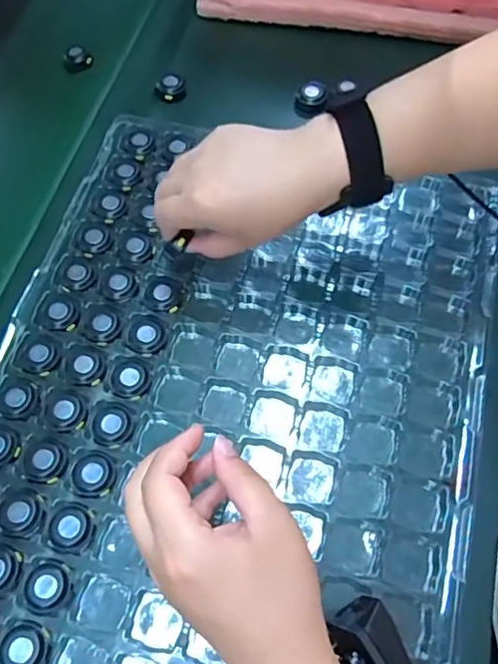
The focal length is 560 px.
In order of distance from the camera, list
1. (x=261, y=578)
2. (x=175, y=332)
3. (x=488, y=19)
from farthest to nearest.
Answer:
(x=488, y=19)
(x=175, y=332)
(x=261, y=578)

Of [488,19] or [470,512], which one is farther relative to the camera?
[488,19]

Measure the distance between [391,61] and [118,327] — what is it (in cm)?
42.2

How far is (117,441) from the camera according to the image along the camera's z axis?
0.389m

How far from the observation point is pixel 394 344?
434 millimetres

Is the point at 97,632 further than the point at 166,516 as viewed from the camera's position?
Yes

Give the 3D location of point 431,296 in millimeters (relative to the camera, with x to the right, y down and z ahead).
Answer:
(146, -24, 451)

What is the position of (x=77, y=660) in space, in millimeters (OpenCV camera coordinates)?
(-107, 207, 333)

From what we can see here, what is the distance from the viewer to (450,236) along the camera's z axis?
19.07 inches

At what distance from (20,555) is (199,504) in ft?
0.433

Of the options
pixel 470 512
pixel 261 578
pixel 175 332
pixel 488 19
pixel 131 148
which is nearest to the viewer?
pixel 261 578

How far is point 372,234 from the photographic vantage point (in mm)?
486

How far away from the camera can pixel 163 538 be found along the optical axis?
24.7 centimetres

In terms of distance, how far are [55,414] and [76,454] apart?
0.115ft

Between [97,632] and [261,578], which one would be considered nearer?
[261,578]

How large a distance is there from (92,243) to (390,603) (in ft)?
1.162

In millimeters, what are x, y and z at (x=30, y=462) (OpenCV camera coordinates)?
(-153, 94, 382)

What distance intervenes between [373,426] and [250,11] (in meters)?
0.467

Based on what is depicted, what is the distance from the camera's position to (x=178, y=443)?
286 mm

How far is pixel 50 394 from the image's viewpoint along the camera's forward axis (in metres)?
0.406

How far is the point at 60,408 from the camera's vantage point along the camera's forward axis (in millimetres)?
400

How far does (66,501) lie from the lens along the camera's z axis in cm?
36.9

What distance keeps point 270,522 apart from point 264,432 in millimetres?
137
